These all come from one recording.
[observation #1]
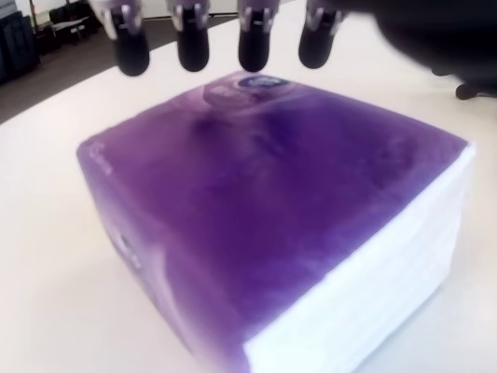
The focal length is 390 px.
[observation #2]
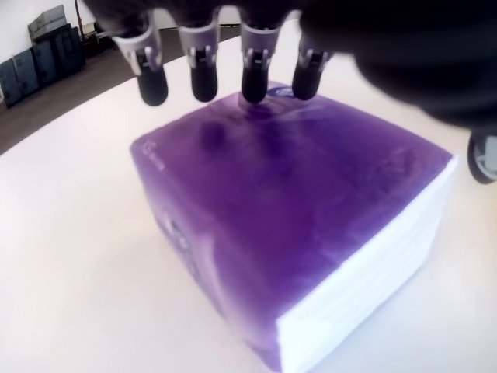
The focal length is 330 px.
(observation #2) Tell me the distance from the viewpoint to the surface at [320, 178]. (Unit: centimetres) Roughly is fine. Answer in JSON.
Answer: {"value_cm": 11}
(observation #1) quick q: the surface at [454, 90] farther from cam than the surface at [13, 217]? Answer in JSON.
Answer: {"value": true}
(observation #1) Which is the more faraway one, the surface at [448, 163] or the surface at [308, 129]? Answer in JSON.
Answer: {"value": "surface at [308, 129]"}
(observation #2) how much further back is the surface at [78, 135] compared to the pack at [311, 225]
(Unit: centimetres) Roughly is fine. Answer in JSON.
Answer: {"value_cm": 26}
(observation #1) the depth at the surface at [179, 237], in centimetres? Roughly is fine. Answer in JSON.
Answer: {"value_cm": 9}
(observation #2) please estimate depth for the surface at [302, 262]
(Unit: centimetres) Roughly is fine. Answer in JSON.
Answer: {"value_cm": 8}
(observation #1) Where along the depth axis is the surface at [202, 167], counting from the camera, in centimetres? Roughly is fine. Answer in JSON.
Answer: {"value_cm": 12}
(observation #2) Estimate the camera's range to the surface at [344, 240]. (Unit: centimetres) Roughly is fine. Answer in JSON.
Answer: {"value_cm": 9}
